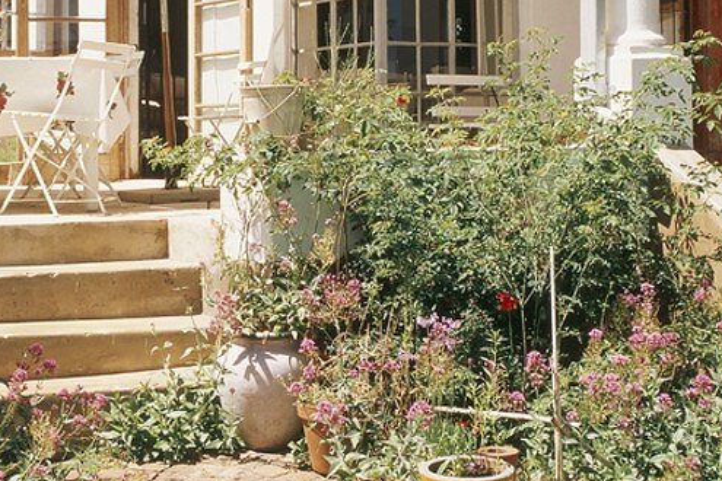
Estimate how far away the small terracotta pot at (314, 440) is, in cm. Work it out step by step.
Endpoints: (308, 405), (323, 477)
Actual size: about 28.1 cm
Size in pixels = sqrt((323 - 308)^2 + (477 - 405)^2) = 74 px
Focal length: about 1350 px
Depth = focal length * actual size / size in pixels = 1350 * 28.1 / 74 = 512.6 cm
